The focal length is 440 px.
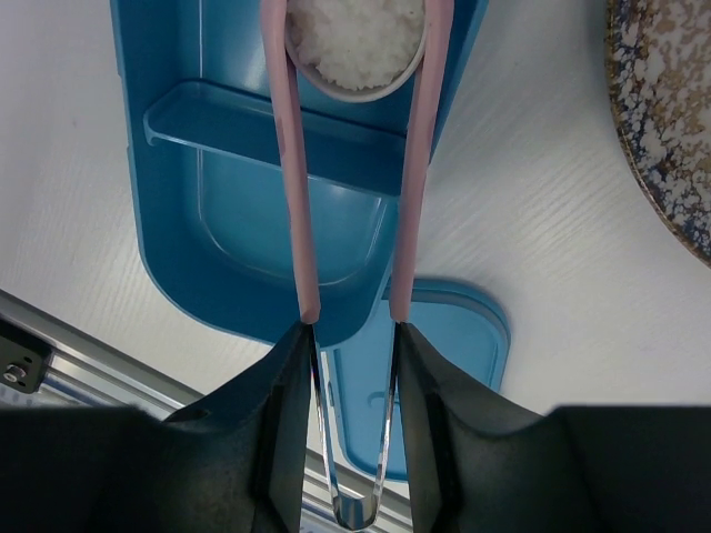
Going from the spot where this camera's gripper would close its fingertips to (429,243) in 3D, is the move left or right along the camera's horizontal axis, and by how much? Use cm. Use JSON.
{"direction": "right", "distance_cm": 3.4}

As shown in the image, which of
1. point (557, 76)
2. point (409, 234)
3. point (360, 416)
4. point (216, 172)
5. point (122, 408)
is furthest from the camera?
point (360, 416)

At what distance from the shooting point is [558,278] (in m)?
0.206

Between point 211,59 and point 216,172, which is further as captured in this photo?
point 216,172

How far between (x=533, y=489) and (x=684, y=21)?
158mm

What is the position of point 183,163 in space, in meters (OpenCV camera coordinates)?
(-0.076, -0.047, 0.188)

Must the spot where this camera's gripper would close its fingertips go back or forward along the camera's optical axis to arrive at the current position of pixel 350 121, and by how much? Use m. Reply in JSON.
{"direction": "forward", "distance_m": 0.022}

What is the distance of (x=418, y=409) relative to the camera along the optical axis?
7.4 centimetres

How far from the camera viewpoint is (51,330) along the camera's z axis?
0.981 feet

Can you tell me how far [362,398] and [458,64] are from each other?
8.24 inches

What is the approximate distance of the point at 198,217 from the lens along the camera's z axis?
0.688 feet

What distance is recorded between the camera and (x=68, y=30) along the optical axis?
0.171m

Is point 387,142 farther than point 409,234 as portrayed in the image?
Yes

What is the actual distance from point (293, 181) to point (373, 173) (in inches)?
1.86

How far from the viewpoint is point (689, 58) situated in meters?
0.136

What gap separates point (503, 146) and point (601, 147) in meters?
0.036

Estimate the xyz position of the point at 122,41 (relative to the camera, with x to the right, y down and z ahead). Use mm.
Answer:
(-71, -69, 129)

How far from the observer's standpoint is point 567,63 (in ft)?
0.493

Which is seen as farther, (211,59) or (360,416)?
(360,416)

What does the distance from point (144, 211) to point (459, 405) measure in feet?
0.481

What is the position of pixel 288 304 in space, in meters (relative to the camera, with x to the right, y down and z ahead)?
(-0.036, 0.017, 0.217)

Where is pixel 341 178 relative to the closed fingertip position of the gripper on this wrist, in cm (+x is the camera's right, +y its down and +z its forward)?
(-0.5, -5.2, 0.6)

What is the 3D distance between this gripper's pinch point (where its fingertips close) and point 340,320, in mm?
57

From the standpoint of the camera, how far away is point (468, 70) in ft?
0.515

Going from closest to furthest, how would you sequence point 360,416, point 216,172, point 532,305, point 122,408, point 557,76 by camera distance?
point 122,408
point 557,76
point 216,172
point 532,305
point 360,416

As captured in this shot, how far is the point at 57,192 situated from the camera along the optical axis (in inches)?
8.81

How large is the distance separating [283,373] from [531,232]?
0.463ft
